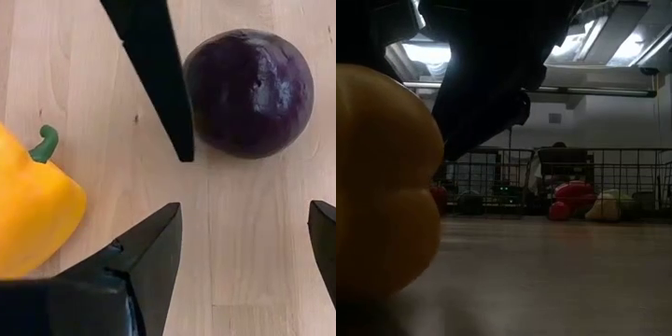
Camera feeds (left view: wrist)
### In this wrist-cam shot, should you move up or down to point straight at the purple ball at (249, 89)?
up

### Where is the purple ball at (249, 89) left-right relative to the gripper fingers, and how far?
0.006 m to the right

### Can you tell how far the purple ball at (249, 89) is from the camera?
about 0.134 m

